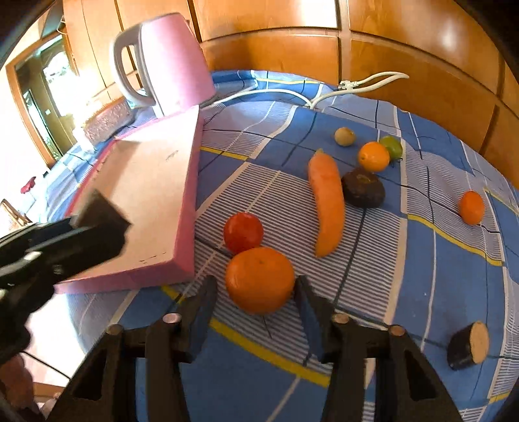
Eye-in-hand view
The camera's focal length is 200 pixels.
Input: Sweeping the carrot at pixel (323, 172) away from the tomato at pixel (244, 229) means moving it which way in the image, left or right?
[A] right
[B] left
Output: A
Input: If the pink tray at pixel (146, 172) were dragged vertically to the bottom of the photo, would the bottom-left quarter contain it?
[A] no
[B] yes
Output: B
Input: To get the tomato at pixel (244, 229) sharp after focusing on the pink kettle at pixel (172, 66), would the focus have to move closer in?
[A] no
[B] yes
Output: B
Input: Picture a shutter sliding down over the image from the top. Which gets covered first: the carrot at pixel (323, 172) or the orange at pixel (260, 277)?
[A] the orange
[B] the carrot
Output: B
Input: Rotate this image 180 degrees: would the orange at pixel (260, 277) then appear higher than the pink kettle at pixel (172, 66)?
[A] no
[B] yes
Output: B
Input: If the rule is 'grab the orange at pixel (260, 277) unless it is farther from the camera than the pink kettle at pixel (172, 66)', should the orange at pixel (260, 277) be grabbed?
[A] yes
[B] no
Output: A
